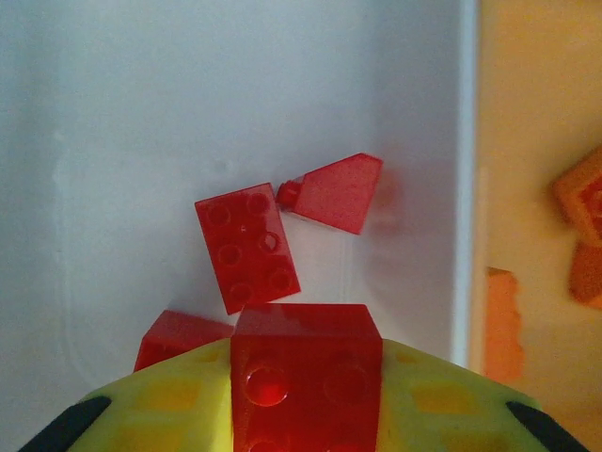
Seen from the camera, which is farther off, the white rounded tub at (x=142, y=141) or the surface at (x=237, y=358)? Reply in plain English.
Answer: Of the white rounded tub at (x=142, y=141) and the surface at (x=237, y=358), the more remote from the camera is the white rounded tub at (x=142, y=141).
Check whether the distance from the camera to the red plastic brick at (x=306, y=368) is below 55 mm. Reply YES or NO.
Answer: NO
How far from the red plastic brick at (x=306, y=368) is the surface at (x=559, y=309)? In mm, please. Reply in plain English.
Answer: The straight-line distance between the surface at (x=559, y=309) and the red plastic brick at (x=306, y=368) is 192 mm.
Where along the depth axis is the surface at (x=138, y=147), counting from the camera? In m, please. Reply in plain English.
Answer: In camera coordinates, the surface at (x=138, y=147) has a depth of 0.158 m.
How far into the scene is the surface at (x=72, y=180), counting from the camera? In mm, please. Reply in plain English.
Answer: The surface at (x=72, y=180) sits 153 mm from the camera.
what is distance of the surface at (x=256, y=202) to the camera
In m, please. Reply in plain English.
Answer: Looking through the camera, the surface at (x=256, y=202) is about 0.148 m away.
